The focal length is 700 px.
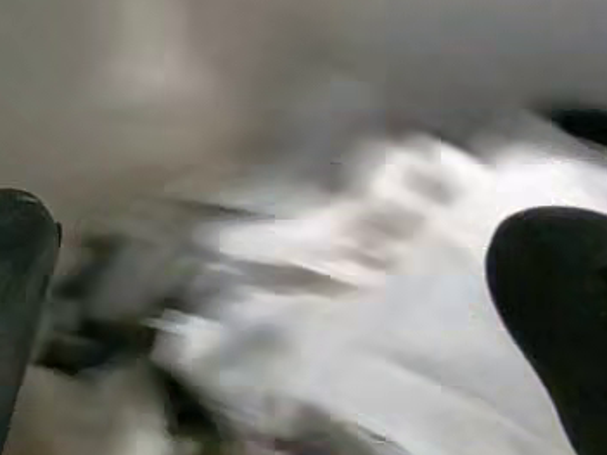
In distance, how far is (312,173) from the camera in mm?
283

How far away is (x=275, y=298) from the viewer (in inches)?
9.31

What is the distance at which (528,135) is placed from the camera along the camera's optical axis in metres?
0.281

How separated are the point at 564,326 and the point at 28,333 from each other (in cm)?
6.5

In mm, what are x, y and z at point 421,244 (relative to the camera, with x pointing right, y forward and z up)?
(39, 242, -5)

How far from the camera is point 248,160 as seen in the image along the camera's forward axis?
285mm

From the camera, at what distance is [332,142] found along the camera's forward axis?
0.288 meters

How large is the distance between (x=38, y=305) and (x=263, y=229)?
17.3cm

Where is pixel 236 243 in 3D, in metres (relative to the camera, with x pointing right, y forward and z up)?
(-0.025, 0.257, -0.005)

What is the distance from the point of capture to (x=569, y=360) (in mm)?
88

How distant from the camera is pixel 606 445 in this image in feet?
0.270

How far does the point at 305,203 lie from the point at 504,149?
0.079 meters

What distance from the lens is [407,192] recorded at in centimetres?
26.8

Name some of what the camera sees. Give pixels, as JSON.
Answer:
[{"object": "white clothes", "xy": [395, 329]}]
